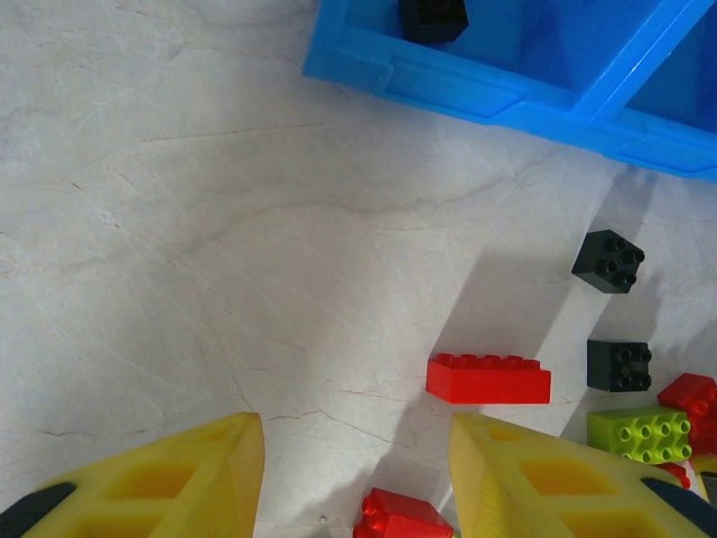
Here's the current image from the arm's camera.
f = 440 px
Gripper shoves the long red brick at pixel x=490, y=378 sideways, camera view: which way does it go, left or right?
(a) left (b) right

b

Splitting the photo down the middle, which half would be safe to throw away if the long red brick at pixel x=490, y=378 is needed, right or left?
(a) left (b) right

a

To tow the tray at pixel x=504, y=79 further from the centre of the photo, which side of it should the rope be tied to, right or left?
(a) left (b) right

b

